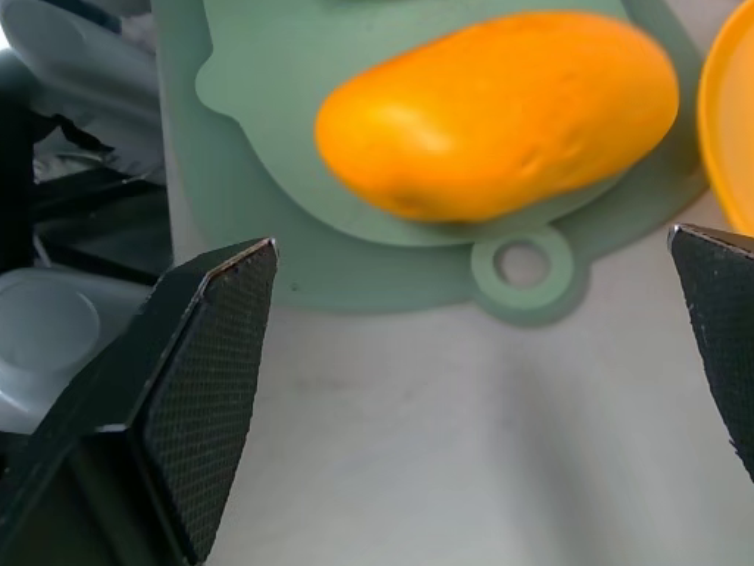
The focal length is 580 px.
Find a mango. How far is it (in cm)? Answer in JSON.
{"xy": [500, 115], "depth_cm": 15.6}
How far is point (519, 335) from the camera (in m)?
0.191
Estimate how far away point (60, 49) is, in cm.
41.8
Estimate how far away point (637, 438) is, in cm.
17.7
